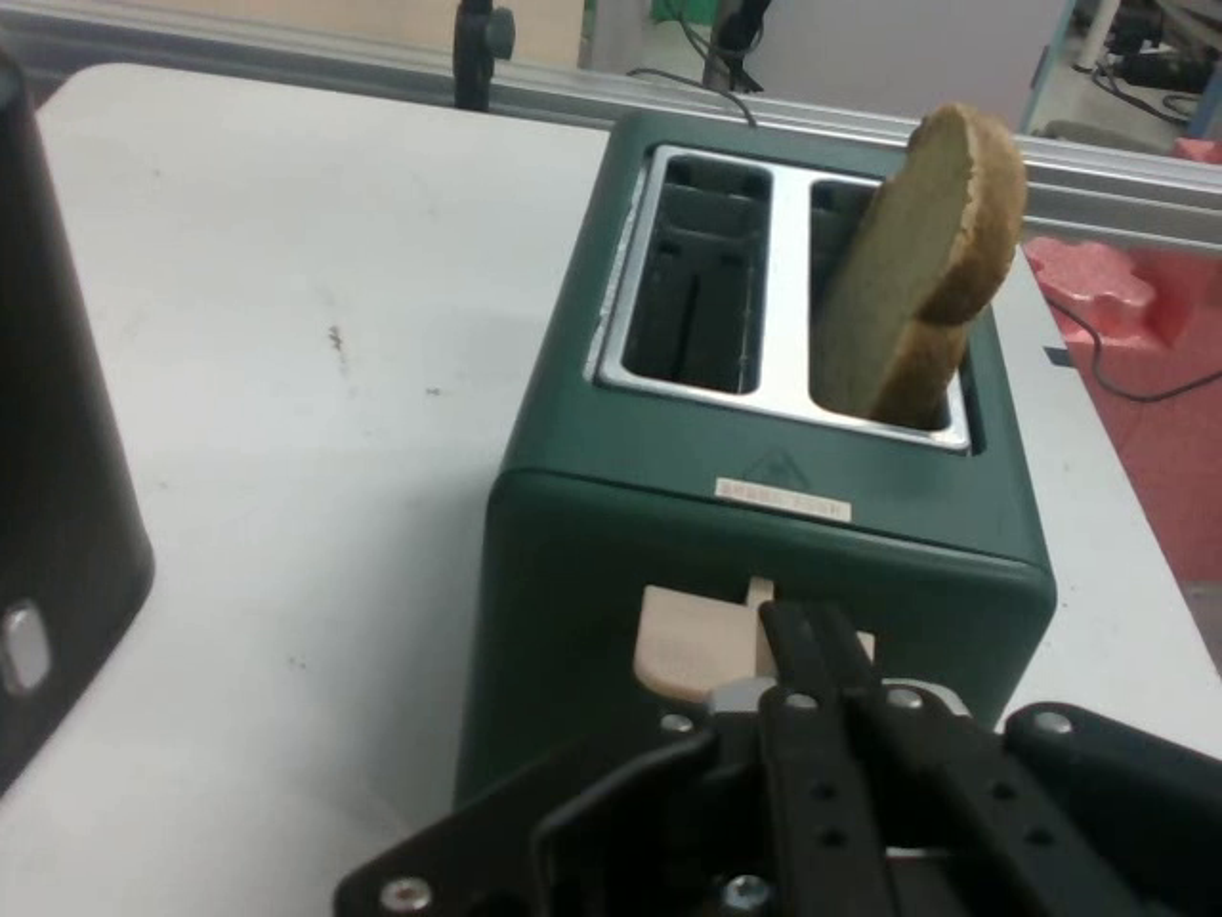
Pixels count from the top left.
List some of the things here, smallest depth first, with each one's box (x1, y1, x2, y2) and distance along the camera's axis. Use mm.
1. green toaster: [458, 115, 1056, 800], 269 mm
2. bread slice: [811, 103, 1025, 428], 294 mm
3. pink plastic object: [1025, 239, 1222, 581], 1134 mm

